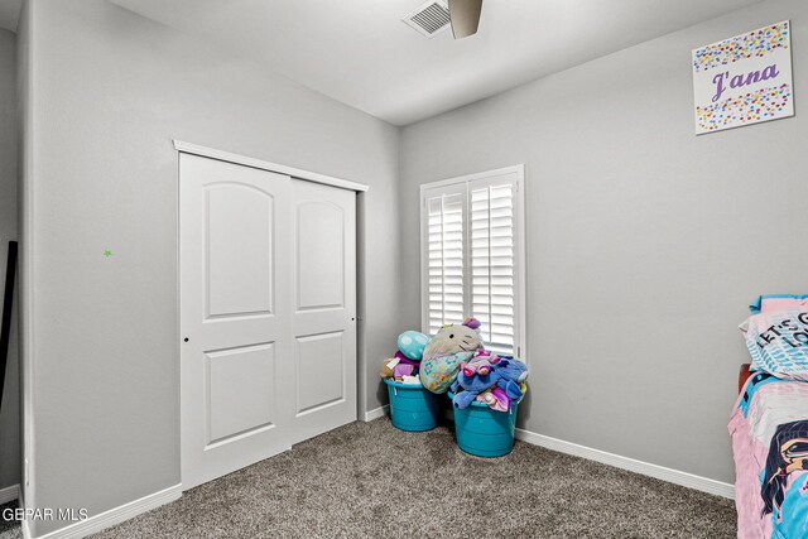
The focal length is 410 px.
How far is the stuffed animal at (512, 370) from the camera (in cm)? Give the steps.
Endpoints: (496, 364), (528, 375)
Actual size ≈ 23.0 cm
Size in the image = sqrt((528 - 496)^2 + (375 - 364)^2) = 34 px
Distance from the camera = focal length * actual size / size in the image = 410 * 23.0 / 34 = 277.4 cm
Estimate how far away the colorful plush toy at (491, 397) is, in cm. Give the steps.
Endpoints: (479, 394), (509, 410)
Actual size ≈ 22.5 cm
Size in the image = sqrt((509 - 479)^2 + (410 - 394)^2) = 34 px
Distance from the camera = focal length * actual size / size in the image = 410 * 22.5 / 34 = 271.3 cm
